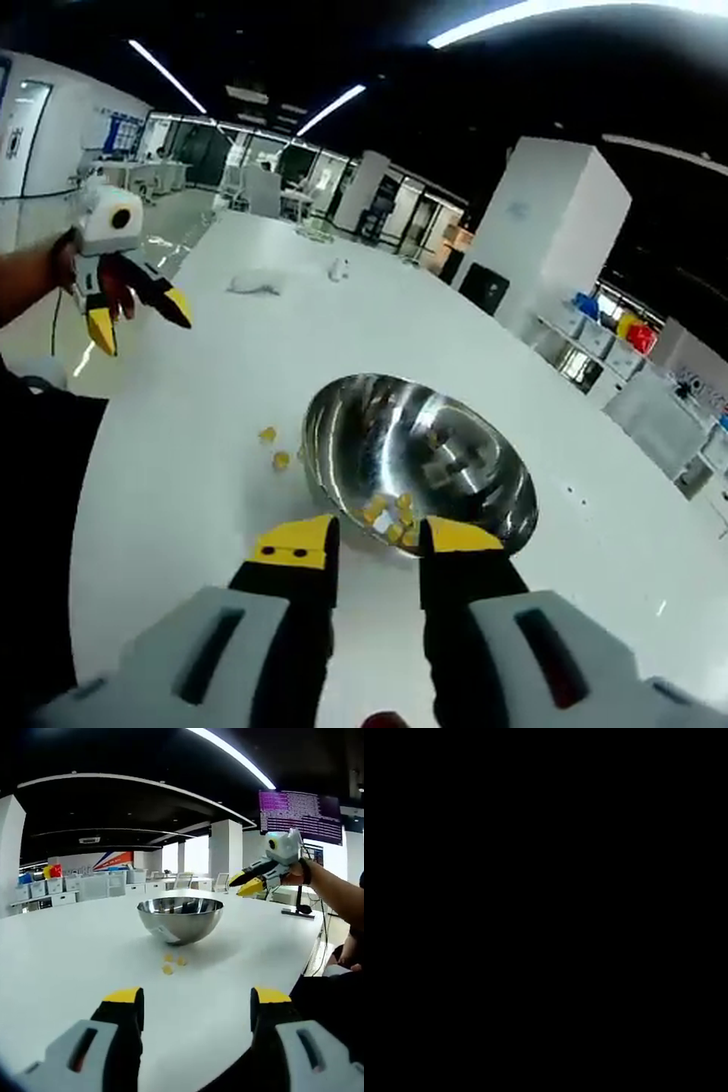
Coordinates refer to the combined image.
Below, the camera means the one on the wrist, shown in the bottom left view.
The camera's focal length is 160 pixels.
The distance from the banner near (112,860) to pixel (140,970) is 24.0 feet.
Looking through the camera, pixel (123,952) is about 1.1 feet away.
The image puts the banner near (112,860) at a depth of 21.2 feet.
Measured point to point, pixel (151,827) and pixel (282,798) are 16.8 feet apart.
